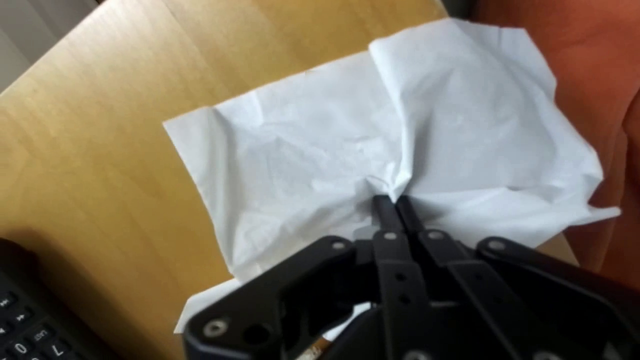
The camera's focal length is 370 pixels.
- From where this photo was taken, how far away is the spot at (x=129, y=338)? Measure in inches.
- around 8.2 in
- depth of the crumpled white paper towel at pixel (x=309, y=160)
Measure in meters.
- around 0.162 m
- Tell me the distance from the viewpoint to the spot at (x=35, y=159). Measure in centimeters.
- around 17.5 cm
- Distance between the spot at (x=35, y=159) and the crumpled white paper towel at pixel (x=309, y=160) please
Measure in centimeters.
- around 13.2 cm
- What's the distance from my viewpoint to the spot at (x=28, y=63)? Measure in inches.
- around 22.7 in
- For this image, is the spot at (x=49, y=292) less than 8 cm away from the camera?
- no
